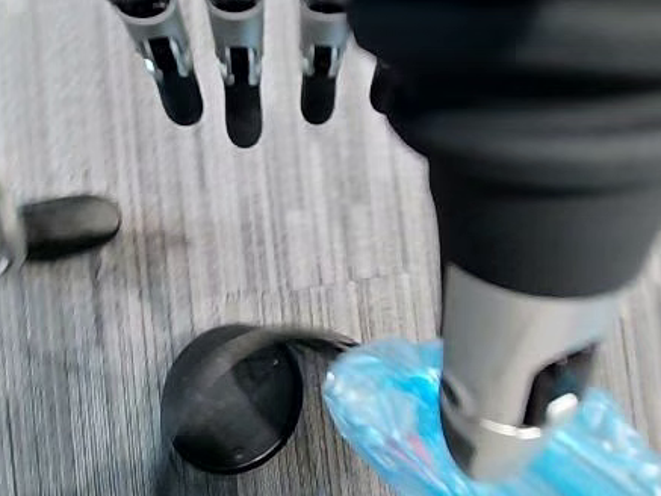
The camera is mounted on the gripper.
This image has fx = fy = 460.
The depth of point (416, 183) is 70 cm.
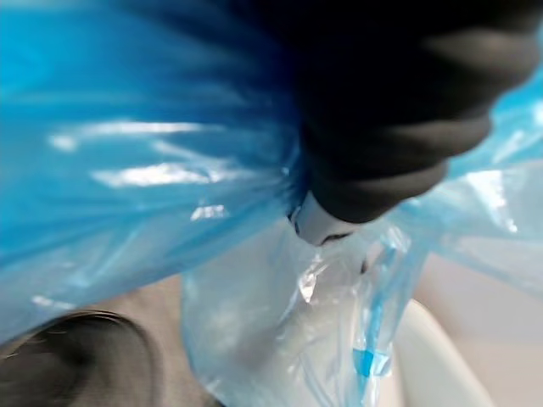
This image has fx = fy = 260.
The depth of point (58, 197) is 10 cm.
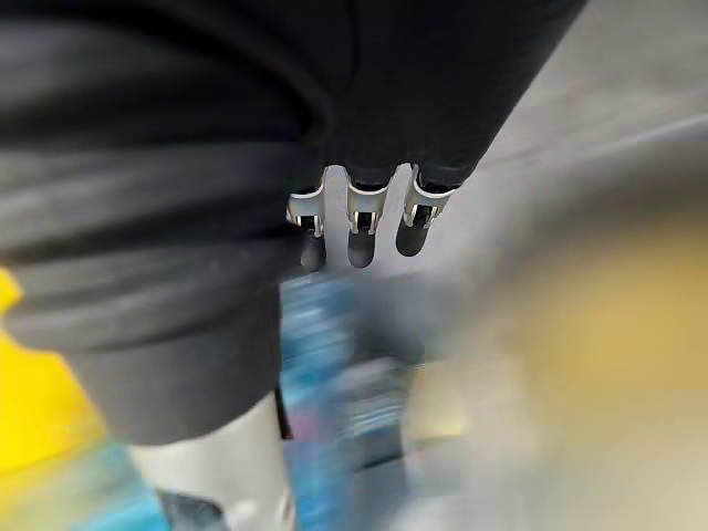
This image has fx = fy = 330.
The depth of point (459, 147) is 8 cm.
